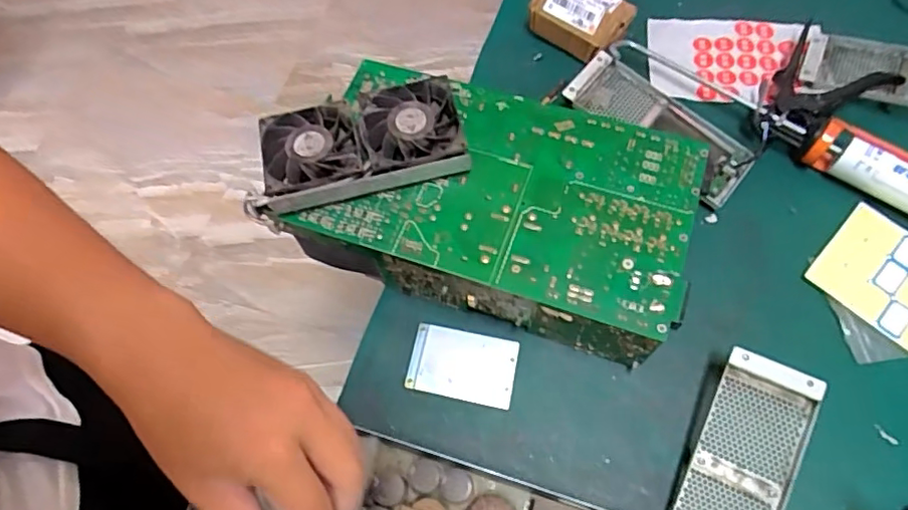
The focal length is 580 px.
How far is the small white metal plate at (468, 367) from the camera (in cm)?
61.3
